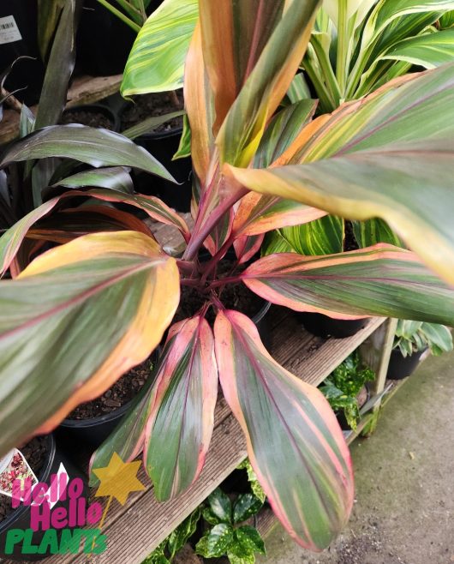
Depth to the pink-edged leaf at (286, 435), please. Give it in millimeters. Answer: 649
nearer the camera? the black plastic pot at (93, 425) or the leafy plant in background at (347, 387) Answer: black plastic pot
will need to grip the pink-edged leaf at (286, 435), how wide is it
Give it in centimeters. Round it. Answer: 9
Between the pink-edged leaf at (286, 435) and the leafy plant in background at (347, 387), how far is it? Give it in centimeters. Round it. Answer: 62
